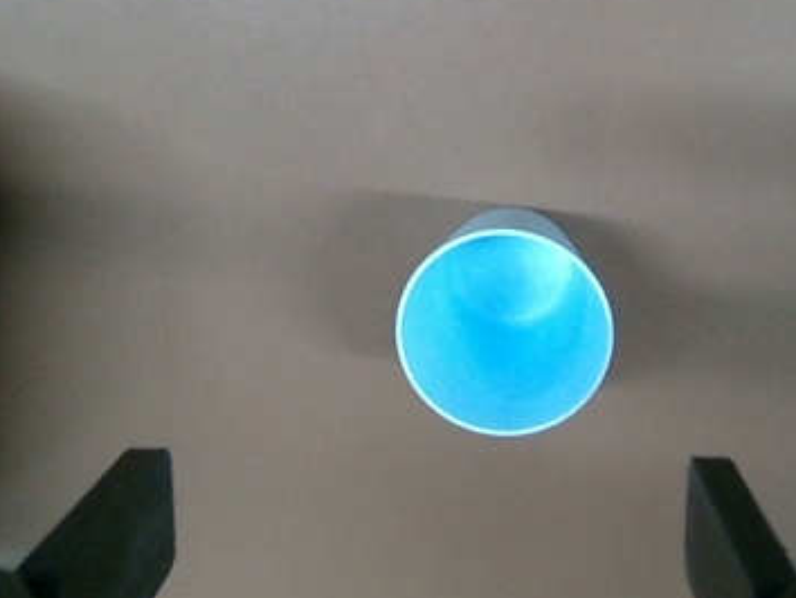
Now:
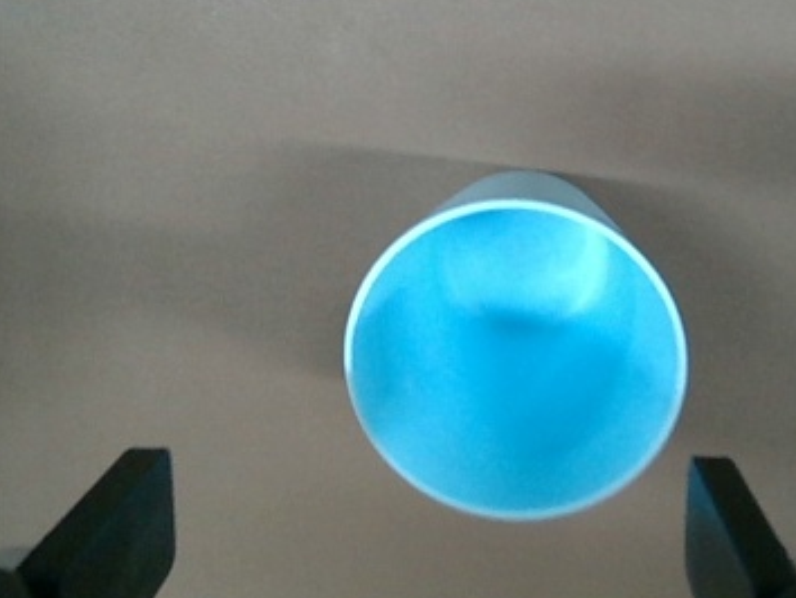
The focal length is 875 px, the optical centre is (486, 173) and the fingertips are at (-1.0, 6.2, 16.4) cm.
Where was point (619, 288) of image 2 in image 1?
[575, 290]
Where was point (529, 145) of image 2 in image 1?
[515, 187]
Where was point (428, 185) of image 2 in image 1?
[445, 218]
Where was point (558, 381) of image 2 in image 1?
[536, 352]
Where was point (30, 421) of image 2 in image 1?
[152, 392]
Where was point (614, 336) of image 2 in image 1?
[572, 321]
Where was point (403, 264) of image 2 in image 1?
[431, 276]
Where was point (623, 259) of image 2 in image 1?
[577, 271]
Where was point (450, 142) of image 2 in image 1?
[459, 187]
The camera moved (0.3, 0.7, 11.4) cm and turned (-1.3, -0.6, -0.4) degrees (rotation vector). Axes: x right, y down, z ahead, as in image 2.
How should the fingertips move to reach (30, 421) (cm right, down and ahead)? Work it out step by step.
Match in image 1: (152, 392)
Lens distortion: small
Without the rotation = (152, 392) rotated by (1.3, 0.6, 0.4) degrees = (163, 368)
Parallax in x = 163 - 30 = 133 px
Pixels from centre = 163 - 486 = -323 px
Depth = (focal length * move right - pixels from centre * move ahead) / parallax = (875 * 0.3 - (-323) * 11.4) / 133 = (262.5 - (-3682.2)) / 133 = 3944.7 / 133 = 29.7 cm
Right of the camera ≈ -15.7 cm
Down from the camera ≈ 8.5 cm
From the fingertips = (right, down, depth) - fingertips = (-15.7, 8.5, 29.7) - (-1.0, 6.2, 16.4) = (-14.7, 2.3, 13.3) cm
Between the fingers? no
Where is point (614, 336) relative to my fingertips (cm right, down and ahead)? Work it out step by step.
Match in image 1: (572, 321)
Lens distortion: small
Without the rotation = (572, 321) rotated by (1.3, 0.6, 0.4) degrees = (580, 301)
Parallax in y = 301 - 336 = -35 px
Pixels from centre = 301 - 173 = 128 px
Depth = (focal length * move down - pixels from centre * move ahead) / parallax = (875 * 0.7 - 128 * 11.4) / (-35) = (612.5 - 1459.2) / (-35) = -846.7 / (-35) = 24.2 cm
Right of the camera = (x - centre x) * depth / focal length = (614 - 486) * 24.2 / 875 = 3.5 cm
Down from the camera = (y - centre y) * depth / focal length = (336 - 173) * 24.2 / 875 = 4.5 cm
From the fingertips = (right, down, depth) - fingertips = (3.5, 4.5, 24.2) - (-1.0, 6.2, 16.4) = (4.5, -1.7, 7.8) cm
Between the fingers? no
